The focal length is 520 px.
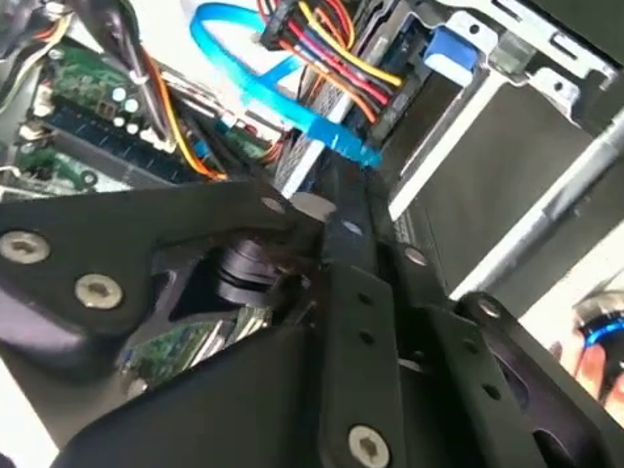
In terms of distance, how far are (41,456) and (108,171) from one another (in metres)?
0.31

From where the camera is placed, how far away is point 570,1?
0.14m

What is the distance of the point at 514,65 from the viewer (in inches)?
6.77

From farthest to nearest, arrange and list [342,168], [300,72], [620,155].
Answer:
[300,72]
[620,155]
[342,168]

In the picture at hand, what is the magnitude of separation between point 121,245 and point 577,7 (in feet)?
0.46

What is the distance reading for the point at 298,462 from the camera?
65mm

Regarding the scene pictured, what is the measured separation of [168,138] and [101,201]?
0.742 feet

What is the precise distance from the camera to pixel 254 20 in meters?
0.20

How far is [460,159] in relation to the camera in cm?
31.9

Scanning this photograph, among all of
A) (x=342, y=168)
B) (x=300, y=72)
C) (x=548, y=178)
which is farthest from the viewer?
(x=300, y=72)

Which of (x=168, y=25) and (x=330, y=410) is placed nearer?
(x=330, y=410)

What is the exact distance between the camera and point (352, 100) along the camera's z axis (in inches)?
7.41

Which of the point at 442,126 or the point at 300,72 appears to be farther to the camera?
the point at 300,72

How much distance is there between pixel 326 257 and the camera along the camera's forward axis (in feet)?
0.35

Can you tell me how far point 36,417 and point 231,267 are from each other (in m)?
0.05

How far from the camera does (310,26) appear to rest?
172 mm

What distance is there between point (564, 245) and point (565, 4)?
3.32 inches

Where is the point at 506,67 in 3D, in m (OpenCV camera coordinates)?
(0.066, -0.056, 0.173)

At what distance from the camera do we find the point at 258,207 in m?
0.11

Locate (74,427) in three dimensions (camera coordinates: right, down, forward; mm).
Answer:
(-29, 23, 64)

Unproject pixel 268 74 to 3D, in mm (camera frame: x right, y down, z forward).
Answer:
(-22, -82, 265)

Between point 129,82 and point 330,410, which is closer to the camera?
point 330,410
